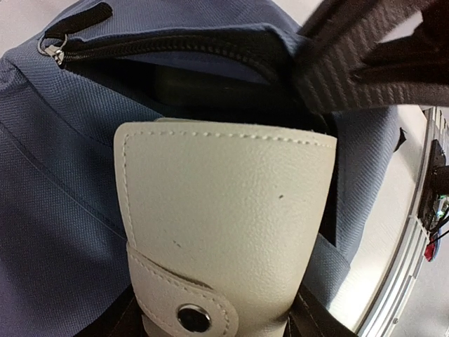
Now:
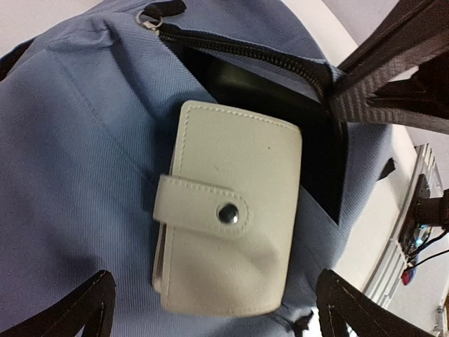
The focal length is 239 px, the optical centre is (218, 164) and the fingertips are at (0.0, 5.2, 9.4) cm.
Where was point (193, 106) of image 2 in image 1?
[130, 133]
